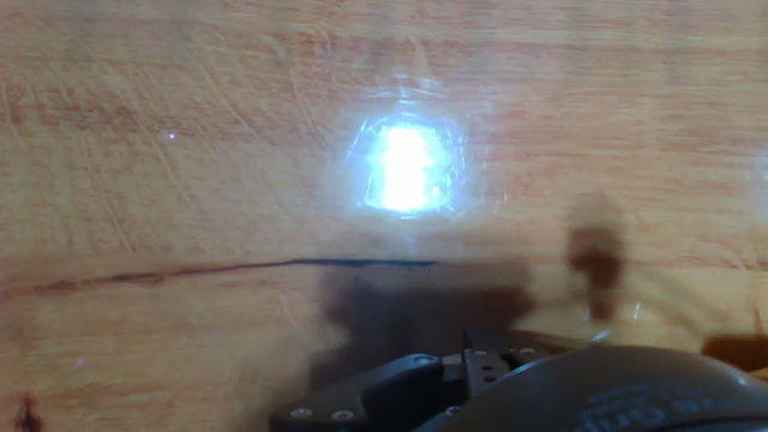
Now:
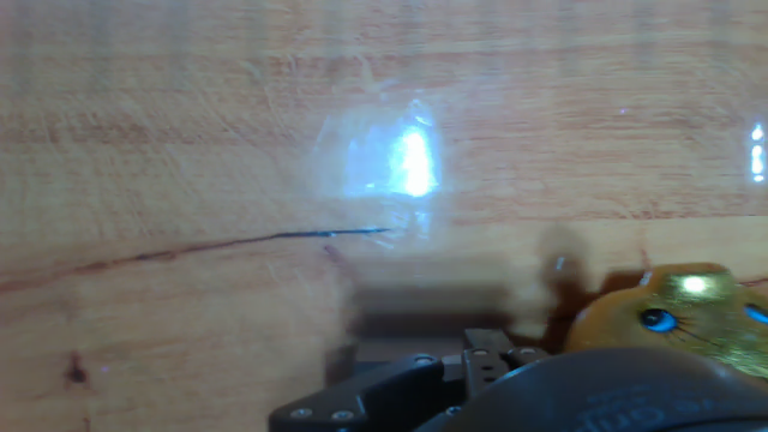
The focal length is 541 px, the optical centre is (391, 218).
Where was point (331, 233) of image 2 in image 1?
[363, 262]
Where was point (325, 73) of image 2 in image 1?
[369, 59]
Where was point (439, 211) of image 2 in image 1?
[502, 244]
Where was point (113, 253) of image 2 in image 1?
[83, 271]
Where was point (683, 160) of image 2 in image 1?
out of view
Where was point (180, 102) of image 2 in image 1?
[181, 83]
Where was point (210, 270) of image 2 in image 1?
[206, 300]
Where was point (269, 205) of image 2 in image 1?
[286, 222]
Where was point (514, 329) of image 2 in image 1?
hidden
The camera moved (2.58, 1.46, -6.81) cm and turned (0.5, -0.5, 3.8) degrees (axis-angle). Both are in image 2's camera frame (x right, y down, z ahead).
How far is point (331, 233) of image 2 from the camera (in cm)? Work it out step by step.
Same point in image 1: (363, 262)
Lens distortion: small
Corrected for the turn = (363, 262) rotated by (-0.5, 0.5, -3.8) degrees = (371, 268)
Disparity in x = 371 - 331 = 40 px
Pixels from centre = 371 - 391 = -20 px
Depth = (focal length · move right - pixels from centre · move ahead) / disparity = (541 · 2.58 - (-20) · (-6.81)) / 40 = (1395.78 - 136.2) / 40 = 1259.58 / 40 = 31.5 cm
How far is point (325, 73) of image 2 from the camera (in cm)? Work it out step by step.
Same point in image 1: (369, 59)
Lens distortion: small
Corrected for the turn = (369, 59) rotated by (-0.5, 0.5, -3.8) degrees = (363, 66)
Disparity in x = 363 - 325 = 38 px
Pixels from centre = 363 - 391 = -28 px
Depth = (focal length · move right - pixels from centre · move ahead) / disparity = (541 · 2.58 - (-28) · (-6.81)) / 38 = (1395.78 - 190.68) / 38 = 1205.1 / 38 = 31.7 cm
